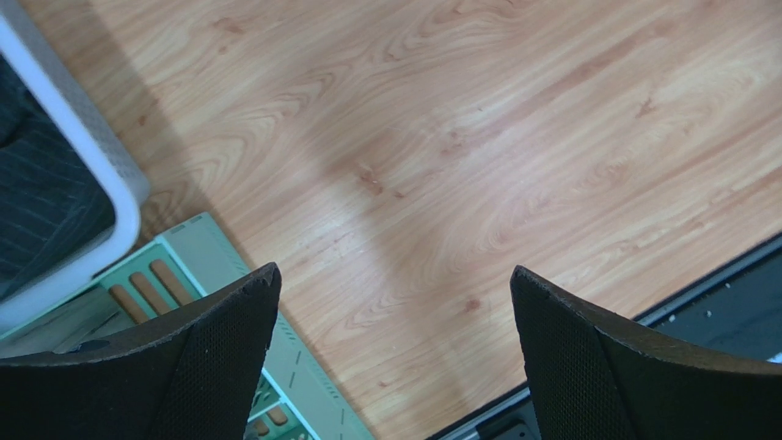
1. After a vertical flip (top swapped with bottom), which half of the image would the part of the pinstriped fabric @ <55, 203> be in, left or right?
left
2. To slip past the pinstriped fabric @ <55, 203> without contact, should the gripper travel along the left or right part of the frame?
right
